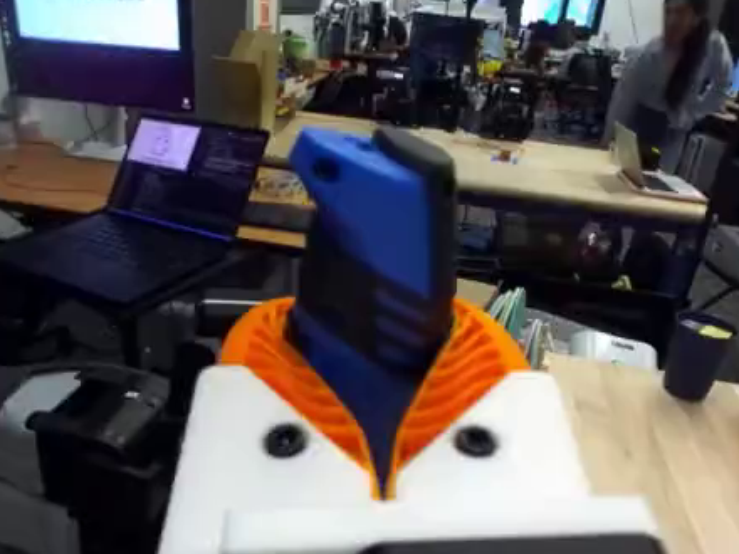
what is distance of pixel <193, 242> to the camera 104.0 centimeters
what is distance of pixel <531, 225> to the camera 244.5 centimeters
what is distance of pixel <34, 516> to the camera 39.6 centimeters
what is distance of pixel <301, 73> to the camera 400.9 centimeters
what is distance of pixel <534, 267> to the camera 244.8 centimeters
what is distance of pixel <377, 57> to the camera 422.4 centimeters
